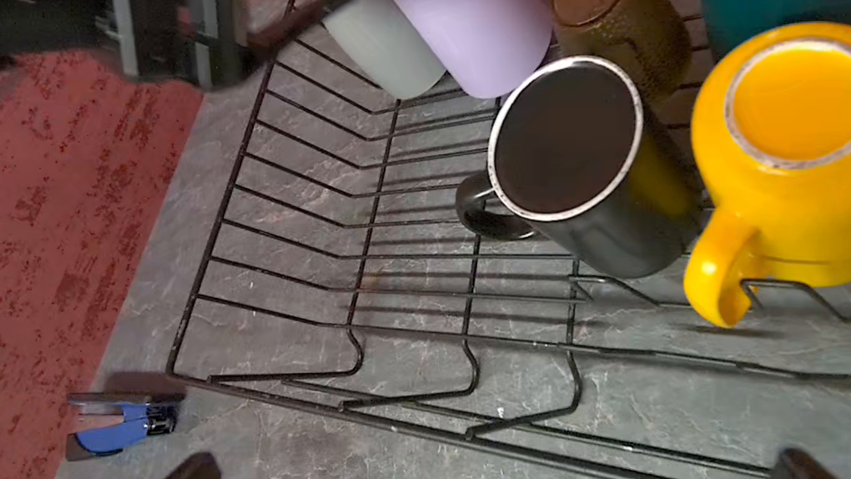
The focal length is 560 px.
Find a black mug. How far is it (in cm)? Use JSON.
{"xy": [592, 181], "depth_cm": 24.5}
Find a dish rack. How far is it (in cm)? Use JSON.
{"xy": [359, 313], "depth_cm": 46.1}
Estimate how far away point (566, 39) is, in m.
0.321
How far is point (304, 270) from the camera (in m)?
0.517
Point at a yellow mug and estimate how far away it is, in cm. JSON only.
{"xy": [809, 122], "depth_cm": 20.4}
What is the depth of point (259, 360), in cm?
50.4
